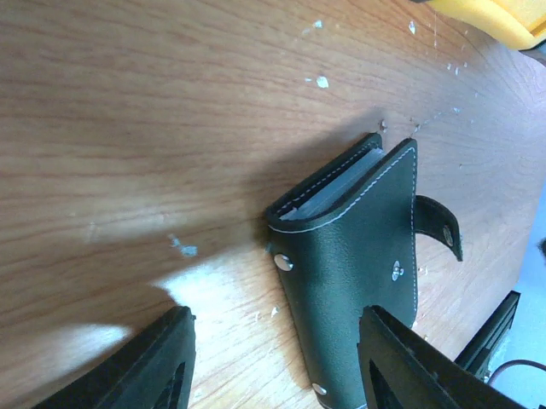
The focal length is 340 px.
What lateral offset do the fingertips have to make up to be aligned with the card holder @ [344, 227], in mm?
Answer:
right by 22
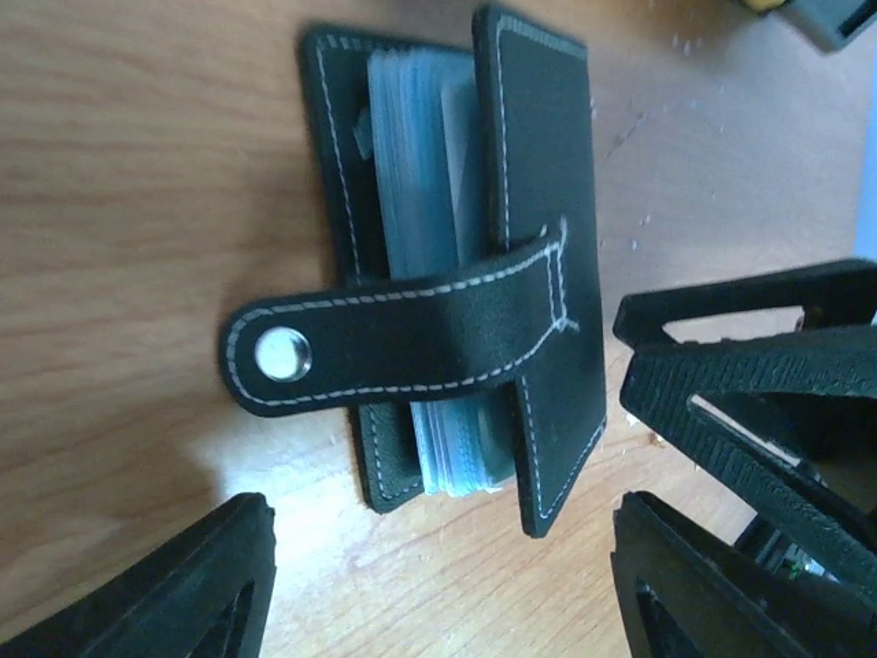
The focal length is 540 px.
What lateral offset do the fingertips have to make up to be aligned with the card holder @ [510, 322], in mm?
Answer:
right by 12
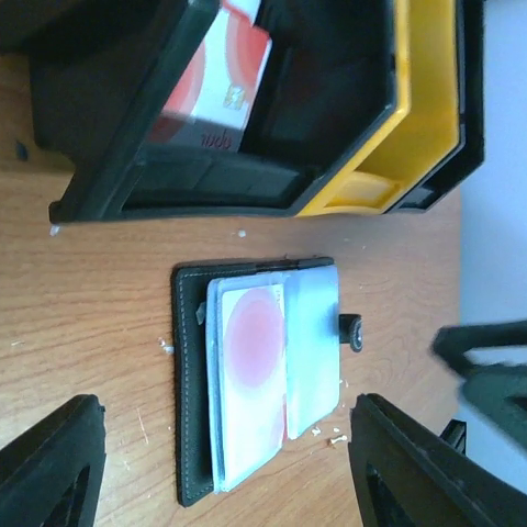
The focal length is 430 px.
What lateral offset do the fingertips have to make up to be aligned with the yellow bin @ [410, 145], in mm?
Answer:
right by 114
